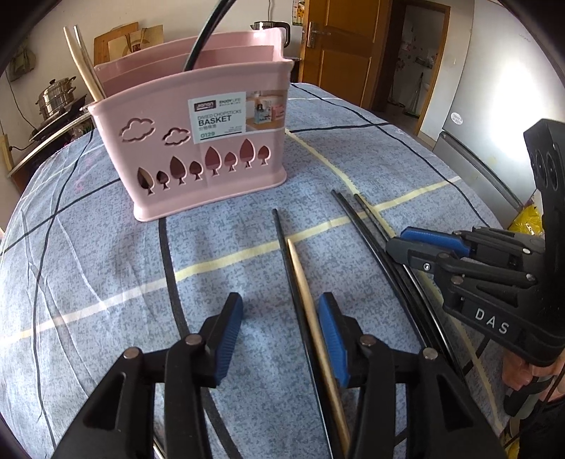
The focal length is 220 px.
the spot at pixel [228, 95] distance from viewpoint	0.115 m
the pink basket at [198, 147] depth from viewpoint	0.138 m
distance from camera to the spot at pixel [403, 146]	0.262 m
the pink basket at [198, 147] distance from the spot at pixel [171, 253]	0.078 m
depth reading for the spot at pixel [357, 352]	0.071 m
